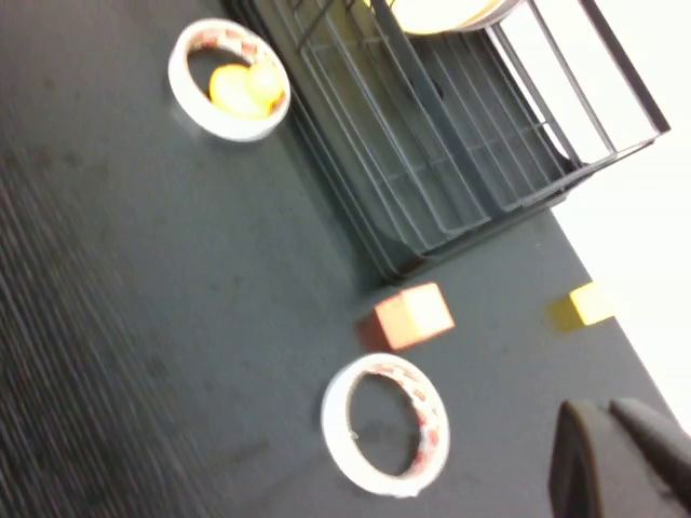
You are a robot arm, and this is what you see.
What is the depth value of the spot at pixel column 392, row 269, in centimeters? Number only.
53.7
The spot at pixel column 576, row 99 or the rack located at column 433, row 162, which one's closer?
rack located at column 433, row 162
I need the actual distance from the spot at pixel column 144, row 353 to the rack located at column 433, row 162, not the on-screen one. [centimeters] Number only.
32.5
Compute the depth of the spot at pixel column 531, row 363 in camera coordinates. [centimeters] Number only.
60.4
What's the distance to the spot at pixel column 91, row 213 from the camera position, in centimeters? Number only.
42.1
